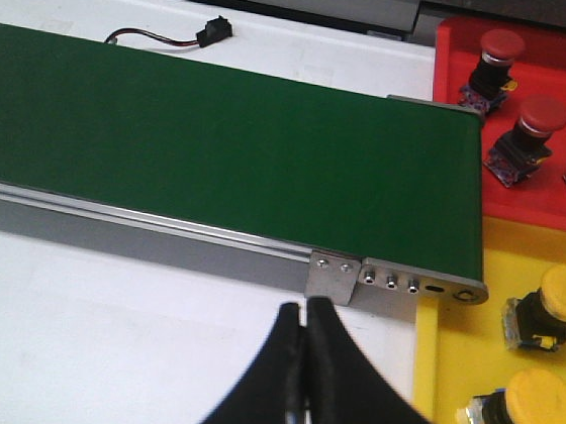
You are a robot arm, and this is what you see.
Operator: If the robot turns its camera a little to the left, does the yellow tray near column 462, row 360 move toward the middle of the view?
Robot: no
Operator: Suppose a robot must pull the yellow tray near column 462, row 360, not push it, so it ends up further off-centre in the image. Which side of the yellow tray near column 462, row 360 should the gripper hold, left or right?
Robot: right
Operator: Is nudging the yellow button near column 541, row 402 to the left in the camera frame the way to close the gap between it and the gripper?
Robot: yes
